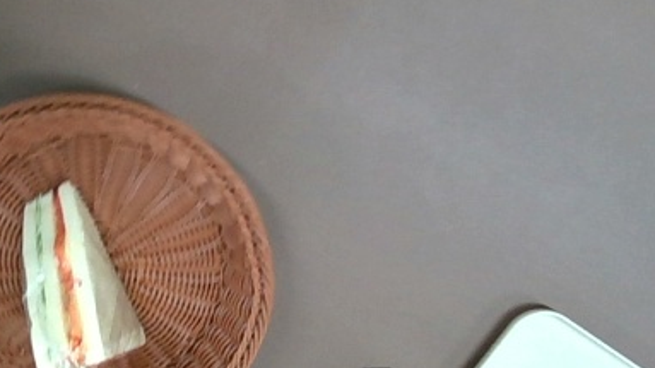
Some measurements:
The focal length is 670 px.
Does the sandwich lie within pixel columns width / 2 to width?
No.

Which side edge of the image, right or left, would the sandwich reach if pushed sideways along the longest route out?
Right.

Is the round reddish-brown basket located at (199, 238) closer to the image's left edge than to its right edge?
Yes.

